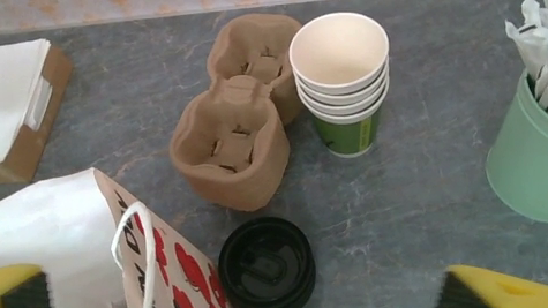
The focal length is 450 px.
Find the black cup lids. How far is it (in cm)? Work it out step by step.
Location: (267, 267)
Edge pixels: (218, 268), (315, 268)
Size in pixels = 315 - 218 = 97 px
Real size: about 9.2 cm
Distance from the camera = focal length * real size / size in pixels = 450 * 9.2 / 97 = 42.7 cm
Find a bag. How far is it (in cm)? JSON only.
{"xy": [197, 305], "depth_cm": 32.7}
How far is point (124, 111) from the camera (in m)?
0.645
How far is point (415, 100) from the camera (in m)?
0.540
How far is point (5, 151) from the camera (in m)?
0.577
